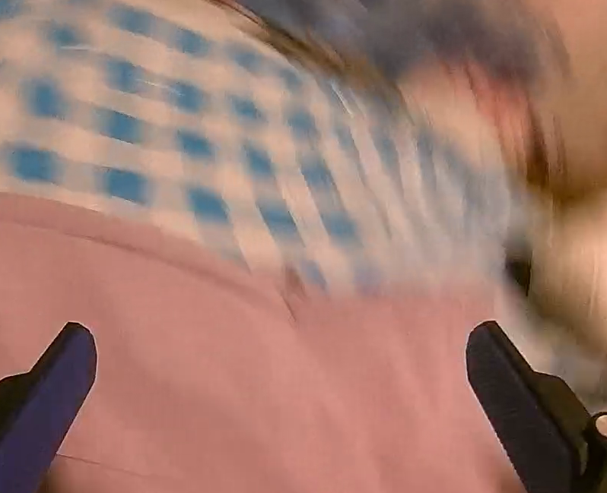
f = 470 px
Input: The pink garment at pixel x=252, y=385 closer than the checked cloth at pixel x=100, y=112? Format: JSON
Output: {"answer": true}
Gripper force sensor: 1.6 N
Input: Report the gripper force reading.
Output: 1.6 N
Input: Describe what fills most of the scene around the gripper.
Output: Most of the view is filled with fabric, some plain pink and some blue and white checked, with a blurry background.
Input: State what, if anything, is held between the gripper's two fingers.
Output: Nothing appears to be gripped between the fingers, which are apart with pink fabric in view beyond them.
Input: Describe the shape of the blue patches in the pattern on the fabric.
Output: The blue patches are roughly square.
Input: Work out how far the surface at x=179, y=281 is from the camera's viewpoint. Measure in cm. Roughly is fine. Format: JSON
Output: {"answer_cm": 42}
